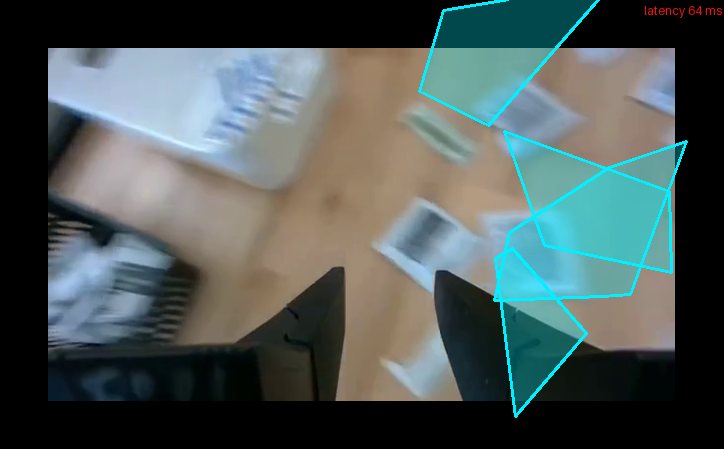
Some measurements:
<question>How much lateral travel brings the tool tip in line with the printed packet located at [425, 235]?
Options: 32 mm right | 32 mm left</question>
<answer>32 mm right</answer>
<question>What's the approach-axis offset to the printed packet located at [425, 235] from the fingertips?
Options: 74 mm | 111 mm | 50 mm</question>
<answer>111 mm</answer>
